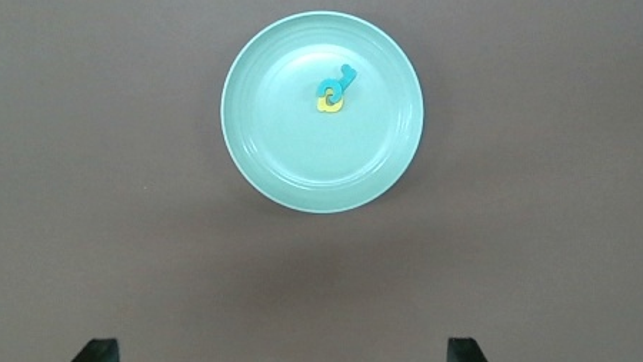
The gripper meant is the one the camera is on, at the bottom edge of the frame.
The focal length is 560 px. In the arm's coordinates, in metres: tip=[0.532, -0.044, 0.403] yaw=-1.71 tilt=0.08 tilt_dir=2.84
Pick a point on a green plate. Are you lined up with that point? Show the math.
Green plate: at (273, 135)
Spot straight below the gripper: (315, 134)
Error right in the picture: about -0.042 m
Error up in the picture: about 0.001 m
Picture right, in the arm's axes = (cos(yaw), sin(yaw)) = (cos(-1.71), sin(-1.71)) = (-0.139, -0.990)
Picture up, in the arm's axes = (-sin(yaw), cos(yaw)) = (0.990, -0.139)
Move = error right * picture right + error up * picture up = -0.042 * (-0.139, -0.990) + 0.001 * (0.990, -0.139) = (0.007, 0.041) m
New position = tip + move = (0.532, -0.044) + (0.007, 0.041) = (0.539, -0.003) m
Length of the move = sqrt(0.007^2 + 0.041^2) = 0.042 m
Lined up (within 0.02 m)? 0.042 >= 0.02, so no
